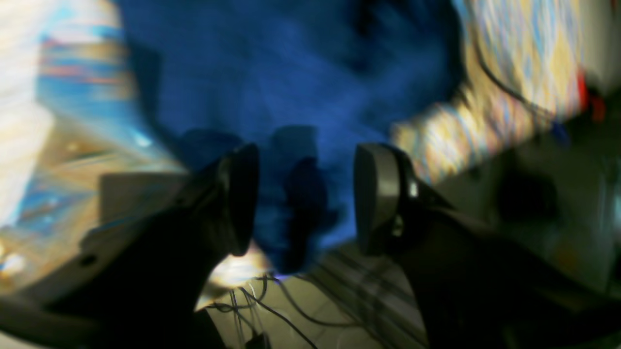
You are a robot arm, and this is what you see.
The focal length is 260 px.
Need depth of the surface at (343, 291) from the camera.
approximately 232 millimetres
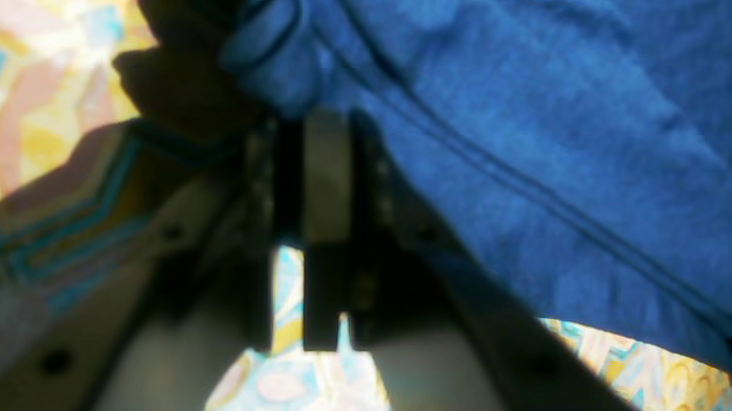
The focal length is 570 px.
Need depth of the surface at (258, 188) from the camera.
approximately 96 millimetres
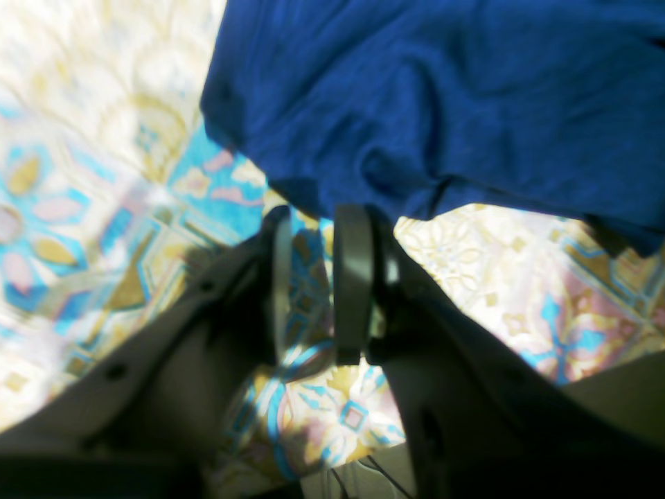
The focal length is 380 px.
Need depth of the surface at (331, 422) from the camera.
approximately 190 millimetres
